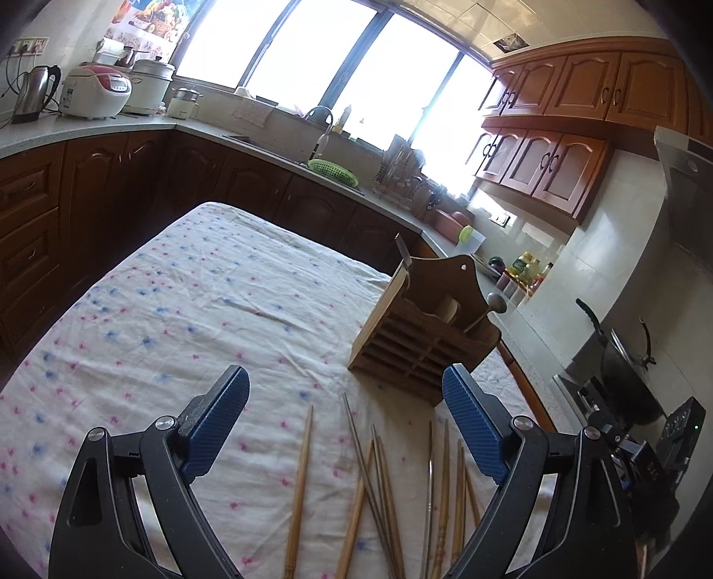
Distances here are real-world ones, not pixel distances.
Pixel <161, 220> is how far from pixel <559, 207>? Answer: Roughly 1.929 m
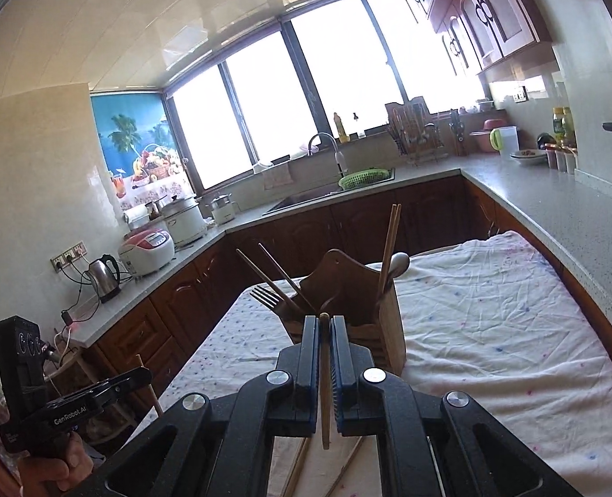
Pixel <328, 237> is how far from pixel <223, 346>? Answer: Roughly 1.025 m
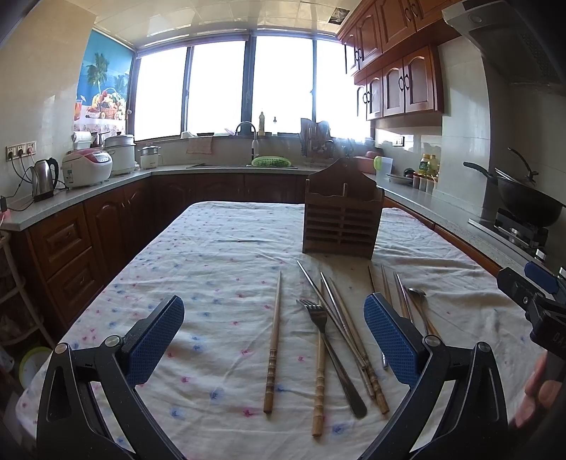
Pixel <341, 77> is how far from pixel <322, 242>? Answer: Roughly 2.195 m
